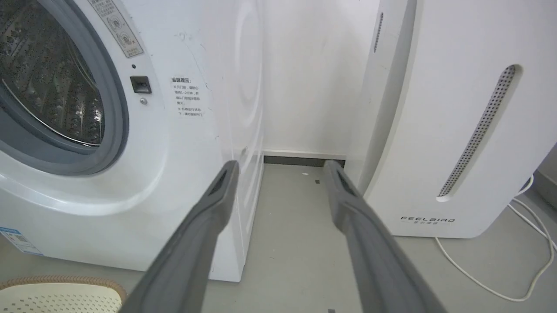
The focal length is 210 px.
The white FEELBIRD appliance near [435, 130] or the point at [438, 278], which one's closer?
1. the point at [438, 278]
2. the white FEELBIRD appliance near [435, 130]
2.
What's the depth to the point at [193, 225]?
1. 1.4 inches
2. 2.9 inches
2.
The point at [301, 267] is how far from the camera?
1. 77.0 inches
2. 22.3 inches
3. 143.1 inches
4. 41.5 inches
2.
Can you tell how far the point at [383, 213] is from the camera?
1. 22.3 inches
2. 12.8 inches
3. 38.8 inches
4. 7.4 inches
1.
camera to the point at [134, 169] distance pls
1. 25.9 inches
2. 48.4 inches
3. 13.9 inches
3.
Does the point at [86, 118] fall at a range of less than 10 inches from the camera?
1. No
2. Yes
1.
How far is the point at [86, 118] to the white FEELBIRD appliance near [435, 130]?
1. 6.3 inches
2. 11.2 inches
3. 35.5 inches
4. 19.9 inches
3.
